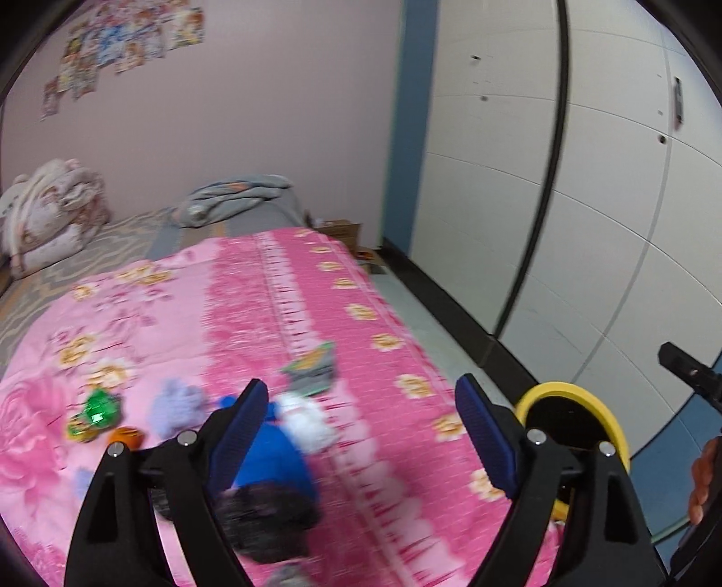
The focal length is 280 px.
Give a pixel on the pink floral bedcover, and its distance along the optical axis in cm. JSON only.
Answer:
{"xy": [280, 289], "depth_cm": 51.3}

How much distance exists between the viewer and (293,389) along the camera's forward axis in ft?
1.002

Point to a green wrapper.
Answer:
[97, 409]

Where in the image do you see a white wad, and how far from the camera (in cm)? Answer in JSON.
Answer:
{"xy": [307, 422], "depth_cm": 25.7}

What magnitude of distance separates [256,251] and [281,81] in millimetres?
1207

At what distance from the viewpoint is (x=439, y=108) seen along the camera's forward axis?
104.3 cm

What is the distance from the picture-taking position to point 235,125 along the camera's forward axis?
1171 mm

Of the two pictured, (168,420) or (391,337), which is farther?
(391,337)

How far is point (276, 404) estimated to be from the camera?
282 mm

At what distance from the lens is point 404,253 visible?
1.647 metres

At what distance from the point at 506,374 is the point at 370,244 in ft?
4.186

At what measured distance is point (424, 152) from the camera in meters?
1.247

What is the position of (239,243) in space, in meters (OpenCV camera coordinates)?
(-0.340, -0.180, 0.714)

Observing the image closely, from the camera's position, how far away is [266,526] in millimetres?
147

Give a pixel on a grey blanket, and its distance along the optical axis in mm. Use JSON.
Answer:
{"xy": [239, 198], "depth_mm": 1054}

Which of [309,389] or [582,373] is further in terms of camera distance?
[582,373]

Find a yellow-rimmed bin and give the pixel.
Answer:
(614, 420)

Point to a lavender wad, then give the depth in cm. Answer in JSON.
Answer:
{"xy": [176, 407], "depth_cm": 23.6}

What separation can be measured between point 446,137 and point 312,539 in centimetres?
140.3

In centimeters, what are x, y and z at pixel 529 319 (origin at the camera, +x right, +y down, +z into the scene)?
(61.2, 4.4, 87.8)

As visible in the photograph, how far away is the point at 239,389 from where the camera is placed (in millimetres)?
321

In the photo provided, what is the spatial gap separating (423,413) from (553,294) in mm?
734

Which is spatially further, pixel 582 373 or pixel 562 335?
pixel 562 335
